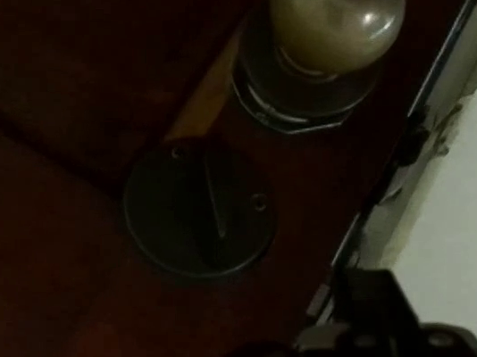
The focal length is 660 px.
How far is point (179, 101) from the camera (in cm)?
30.9
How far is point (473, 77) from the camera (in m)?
0.296
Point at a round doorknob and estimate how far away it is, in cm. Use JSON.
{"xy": [336, 10], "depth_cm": 24.0}
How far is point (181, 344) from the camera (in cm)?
25.6
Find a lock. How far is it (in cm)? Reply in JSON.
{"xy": [184, 218], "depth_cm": 26.4}
